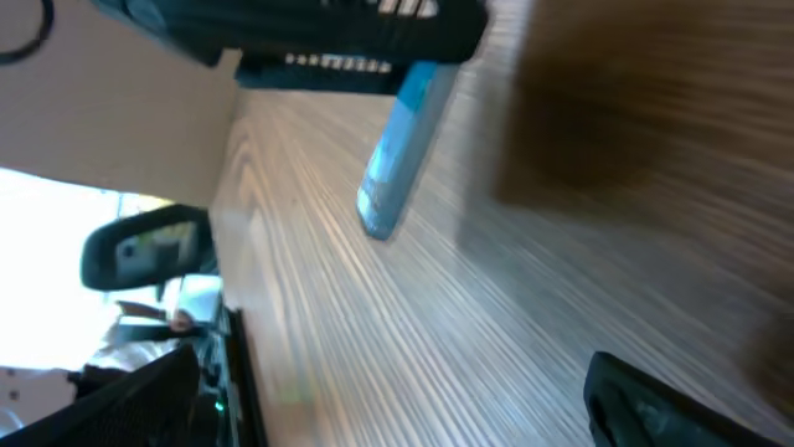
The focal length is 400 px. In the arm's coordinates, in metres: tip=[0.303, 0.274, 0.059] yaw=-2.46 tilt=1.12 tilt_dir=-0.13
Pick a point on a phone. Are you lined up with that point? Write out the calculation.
Phone: at (397, 149)
Where the gripper would land if lowered vertically: (566, 361)
Offset right in the image ≈ -0.005 m
Offset up in the image ≈ 0.061 m
Image right, in the arm's axes = (cos(yaw), sin(yaw)) = (cos(-2.46), sin(-2.46)) = (-0.777, -0.630)
Image up, in the arm's axes = (-sin(yaw), cos(yaw)) = (0.630, -0.777)
Move = offset right × image right + offset up × image up = -0.005 × (-0.777, -0.630) + 0.061 × (0.630, -0.777) = (0.042, -0.044) m
Goal = tip + move = (0.303, 0.274) + (0.042, -0.044) = (0.345, 0.230) m
Distance to move = √(0.042² + (-0.044)²) = 0.061 m
Lined up (within 0.02 m)? 0.061 ≥ 0.02, so no
